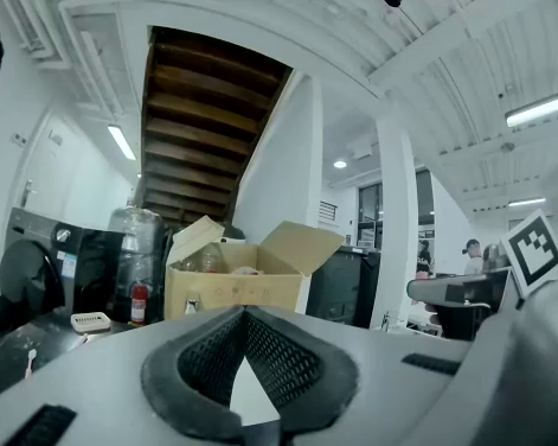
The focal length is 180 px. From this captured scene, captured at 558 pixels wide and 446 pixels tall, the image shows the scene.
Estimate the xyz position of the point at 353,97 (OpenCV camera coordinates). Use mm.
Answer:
(736, -1134, 1434)

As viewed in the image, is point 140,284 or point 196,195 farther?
point 196,195

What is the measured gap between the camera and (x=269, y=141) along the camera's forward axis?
1.918 m

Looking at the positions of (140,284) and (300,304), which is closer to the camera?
(300,304)

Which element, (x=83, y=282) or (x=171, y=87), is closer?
(x=83, y=282)

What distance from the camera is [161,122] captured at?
1.433 metres

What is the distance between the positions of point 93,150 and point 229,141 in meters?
2.601

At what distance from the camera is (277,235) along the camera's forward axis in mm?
1192

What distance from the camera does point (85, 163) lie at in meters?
1.773

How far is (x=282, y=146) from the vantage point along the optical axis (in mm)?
1588

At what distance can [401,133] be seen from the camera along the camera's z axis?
4.730 ft

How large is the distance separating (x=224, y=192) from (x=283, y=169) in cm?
121.3

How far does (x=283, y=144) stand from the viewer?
5.208 feet

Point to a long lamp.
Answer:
[556, 104]

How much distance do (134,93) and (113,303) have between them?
6.913 ft

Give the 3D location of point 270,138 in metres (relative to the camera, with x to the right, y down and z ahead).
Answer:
(-0.071, -0.966, 1.920)

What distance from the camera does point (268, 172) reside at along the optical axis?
178.7 centimetres

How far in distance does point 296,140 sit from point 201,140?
101.2cm
